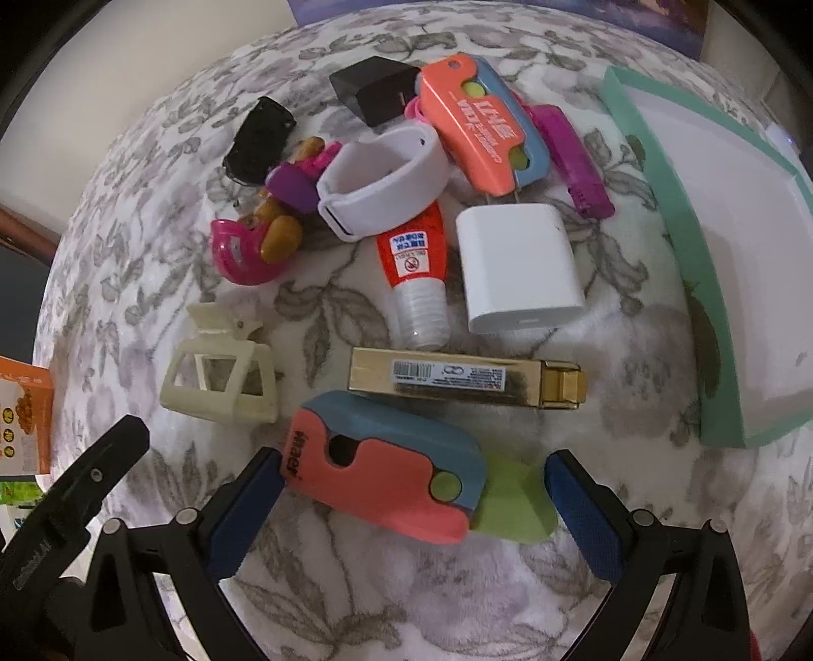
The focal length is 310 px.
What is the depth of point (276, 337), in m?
0.133
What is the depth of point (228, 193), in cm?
15.6
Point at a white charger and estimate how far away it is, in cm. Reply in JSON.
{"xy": [521, 278], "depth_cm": 9.5}
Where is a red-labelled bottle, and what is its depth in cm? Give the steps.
Pixel: (413, 248)
Edges: (390, 283), (446, 273)
Size in the image = sqrt((446 - 390)**2 + (283 - 273)**2) = 57 px
Physical size ~ 2.1 cm
Distance = focal length * physical size / size in the image = 310 * 2.1 / 57 = 11.4 cm
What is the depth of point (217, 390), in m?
0.134
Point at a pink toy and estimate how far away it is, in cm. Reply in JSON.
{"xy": [235, 242], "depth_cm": 10.6}
